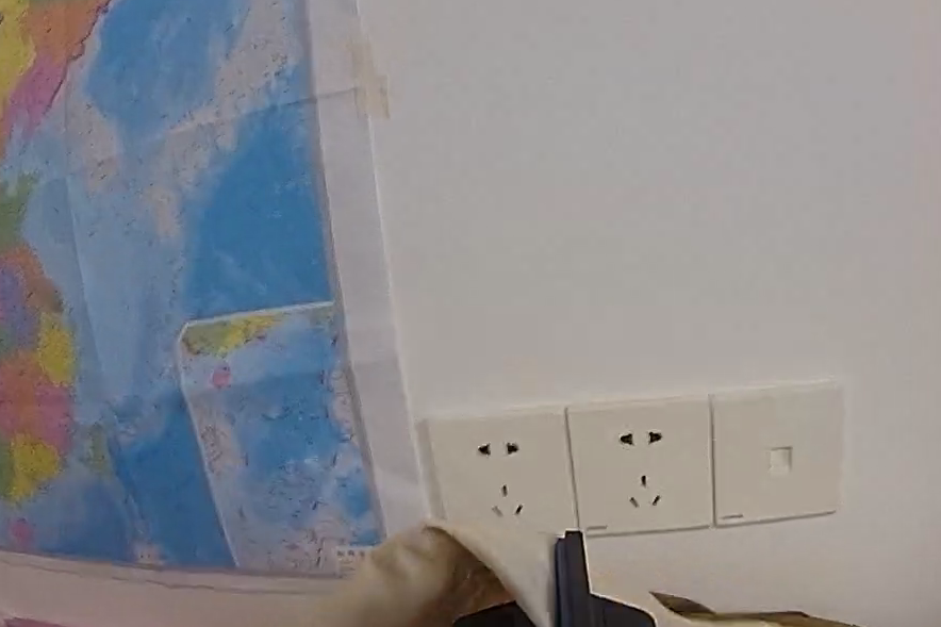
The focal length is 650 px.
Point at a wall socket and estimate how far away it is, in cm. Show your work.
Location: (632, 468)
Opposite edges: (434, 484), (843, 448)
Apparent span = √((843 − 434)² + (484 − 448)²) = 411 px
Physical span ≈ 25.5 cm
Distance = focal length × physical span / apparent span = 650 × 25.5 / 411 = 40.3 cm
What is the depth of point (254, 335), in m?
0.390
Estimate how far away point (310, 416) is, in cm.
40.6
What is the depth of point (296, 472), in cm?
41.9
